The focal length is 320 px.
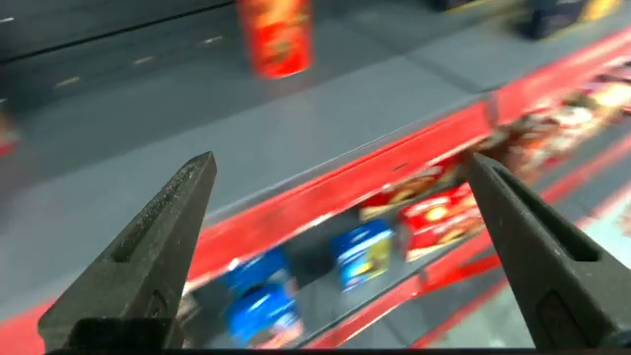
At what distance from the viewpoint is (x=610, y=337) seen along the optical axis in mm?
65

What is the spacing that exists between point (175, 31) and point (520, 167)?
2.171 ft

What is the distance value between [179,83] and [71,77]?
0.404 ft

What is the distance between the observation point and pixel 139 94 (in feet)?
1.307

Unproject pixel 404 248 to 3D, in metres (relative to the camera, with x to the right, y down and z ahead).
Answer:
(0.182, 0.127, 0.643)

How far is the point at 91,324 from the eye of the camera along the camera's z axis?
0.210ft

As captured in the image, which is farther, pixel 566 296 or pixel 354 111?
pixel 354 111

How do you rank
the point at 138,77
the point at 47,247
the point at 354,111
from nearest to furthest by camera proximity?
the point at 47,247 → the point at 354,111 → the point at 138,77

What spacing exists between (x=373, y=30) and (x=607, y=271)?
458 millimetres

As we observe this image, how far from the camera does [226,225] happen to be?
0.259 meters

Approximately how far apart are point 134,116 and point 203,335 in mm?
420

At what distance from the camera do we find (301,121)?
337 millimetres

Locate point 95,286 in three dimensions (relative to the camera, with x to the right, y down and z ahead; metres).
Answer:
(-0.047, 0.023, 0.072)

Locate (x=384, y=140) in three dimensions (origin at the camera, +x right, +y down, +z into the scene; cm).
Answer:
(6.8, -4.0, 30.7)

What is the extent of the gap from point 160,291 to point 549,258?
9.7 cm

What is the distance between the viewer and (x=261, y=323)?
492mm

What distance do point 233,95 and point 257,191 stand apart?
15.9 cm

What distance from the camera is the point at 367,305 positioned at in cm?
61.4

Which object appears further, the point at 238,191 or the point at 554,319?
the point at 238,191

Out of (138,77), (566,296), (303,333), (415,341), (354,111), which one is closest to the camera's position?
(566,296)

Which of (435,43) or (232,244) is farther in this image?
(435,43)

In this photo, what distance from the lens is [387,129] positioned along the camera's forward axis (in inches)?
12.54

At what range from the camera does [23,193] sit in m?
0.299
